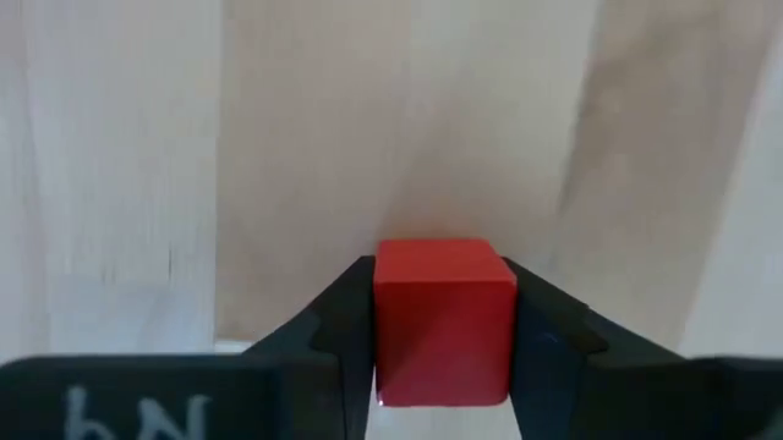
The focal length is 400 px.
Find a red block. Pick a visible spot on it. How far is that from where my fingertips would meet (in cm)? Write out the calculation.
Where the fingertips would meet: pixel (429, 284), depth ≈ 10.9 cm
Red block: pixel (444, 281), depth ≈ 8.4 cm
Forward = object depth − fingertip depth = 8.4 − 10.9 = -2.5 cm
Right of the fingertips ≈ 0.1 cm
Down from the fingertips ≈ -0.5 cm
Total distance = √(forward² + right² + down²) = √((-2.5)² + 0.1² + (-0.5)²) = 2.6 cm
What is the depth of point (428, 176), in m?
0.109
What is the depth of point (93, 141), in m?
0.104
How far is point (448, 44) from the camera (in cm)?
10.2
